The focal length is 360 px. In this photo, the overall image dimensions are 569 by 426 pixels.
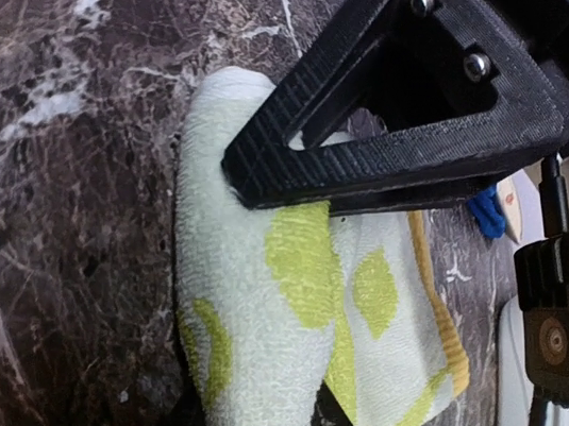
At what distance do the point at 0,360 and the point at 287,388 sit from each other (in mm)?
65

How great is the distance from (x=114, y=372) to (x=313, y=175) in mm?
69

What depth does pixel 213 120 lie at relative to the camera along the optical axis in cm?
8.8

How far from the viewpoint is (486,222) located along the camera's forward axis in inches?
13.95

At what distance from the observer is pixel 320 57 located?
7.9 centimetres

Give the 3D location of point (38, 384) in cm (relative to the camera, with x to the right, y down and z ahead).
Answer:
(-5.6, 4.1, 6.5)

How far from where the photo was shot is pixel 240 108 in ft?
0.296

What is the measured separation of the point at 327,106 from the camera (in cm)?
9.0

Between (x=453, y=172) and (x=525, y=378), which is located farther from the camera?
(x=525, y=378)

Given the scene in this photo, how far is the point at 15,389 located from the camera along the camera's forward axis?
2.38 inches

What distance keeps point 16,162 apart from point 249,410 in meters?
0.080

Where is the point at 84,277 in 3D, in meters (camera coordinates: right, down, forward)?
(-0.050, 0.016, 0.081)

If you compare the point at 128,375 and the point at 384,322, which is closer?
the point at 128,375

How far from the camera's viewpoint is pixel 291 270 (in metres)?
0.076

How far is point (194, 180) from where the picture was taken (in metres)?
0.084

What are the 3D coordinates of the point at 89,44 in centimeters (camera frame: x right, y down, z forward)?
(-6.0, -5.3, 9.4)

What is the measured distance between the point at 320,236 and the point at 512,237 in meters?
0.433

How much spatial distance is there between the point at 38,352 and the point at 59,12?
10.0 centimetres

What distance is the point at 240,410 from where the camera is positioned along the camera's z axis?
64 mm

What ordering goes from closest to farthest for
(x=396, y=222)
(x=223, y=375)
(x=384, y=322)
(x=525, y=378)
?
(x=223, y=375)
(x=384, y=322)
(x=396, y=222)
(x=525, y=378)

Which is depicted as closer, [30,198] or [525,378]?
[30,198]

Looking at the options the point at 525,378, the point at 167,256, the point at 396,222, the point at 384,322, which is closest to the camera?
the point at 167,256

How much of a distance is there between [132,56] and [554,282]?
0.156 meters
